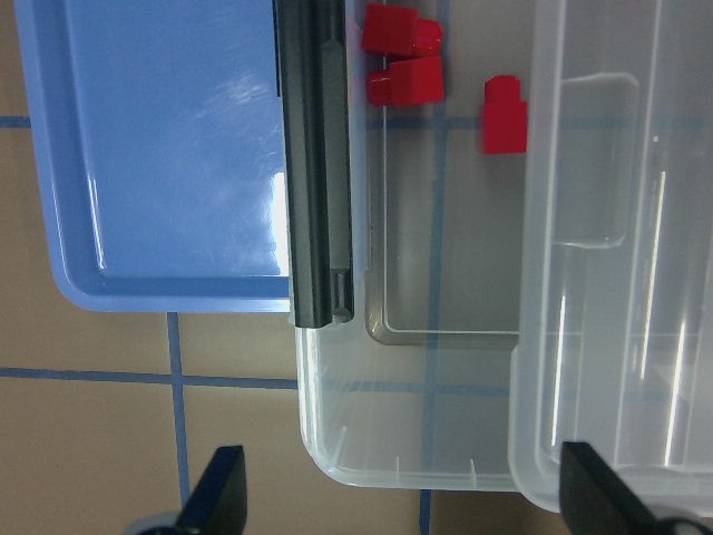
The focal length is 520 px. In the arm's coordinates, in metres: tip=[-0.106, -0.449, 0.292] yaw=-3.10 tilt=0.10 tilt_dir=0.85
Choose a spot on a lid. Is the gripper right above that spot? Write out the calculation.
Lid: pixel (157, 110)
Spot straight below the gripper: (398, 273)
Error right in the image ~ -0.202 m
Error up in the image ~ 0.143 m
Image right, in the arm's axes = (cos(yaw), sin(yaw)) = (cos(-3.10), sin(-3.10)) = (-0.999, -0.042)
Image up, in the arm's axes = (-sin(yaw), cos(yaw)) = (0.042, -0.999)
Move = error right * image right + error up * image up = -0.202 * (-0.999, -0.042) + 0.143 * (0.042, -0.999) = (0.208, -0.134) m
Target = tip + move = (-0.106, -0.449) + (0.208, -0.134) = (0.102, -0.583) m
Distance to move = sqrt(0.208**2 + (-0.134)**2) = 0.247 m
Lined up (within 0.02 m)? 0.247 >= 0.02, so no
